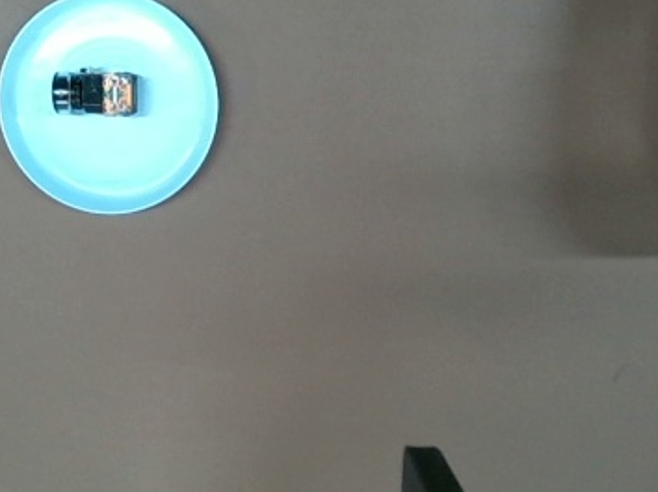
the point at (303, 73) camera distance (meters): 0.598
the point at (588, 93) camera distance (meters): 0.621
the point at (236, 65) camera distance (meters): 0.592
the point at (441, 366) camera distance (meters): 0.669
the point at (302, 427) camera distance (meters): 0.673
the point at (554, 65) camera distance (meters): 0.613
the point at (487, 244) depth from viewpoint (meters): 0.645
